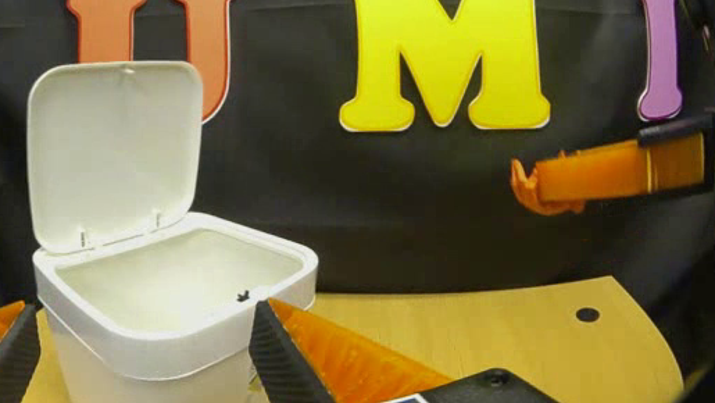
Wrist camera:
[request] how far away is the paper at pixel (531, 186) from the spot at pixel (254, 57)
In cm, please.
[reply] 51.0 cm or so.
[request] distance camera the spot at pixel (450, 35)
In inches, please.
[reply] Close to 24.6 in.
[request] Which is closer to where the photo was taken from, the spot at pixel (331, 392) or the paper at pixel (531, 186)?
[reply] The spot at pixel (331, 392).
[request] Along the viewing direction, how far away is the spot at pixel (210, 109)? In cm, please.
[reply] The depth is 65.2 cm.
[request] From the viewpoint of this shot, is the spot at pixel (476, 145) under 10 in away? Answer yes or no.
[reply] no
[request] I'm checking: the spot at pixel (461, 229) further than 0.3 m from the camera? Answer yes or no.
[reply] yes
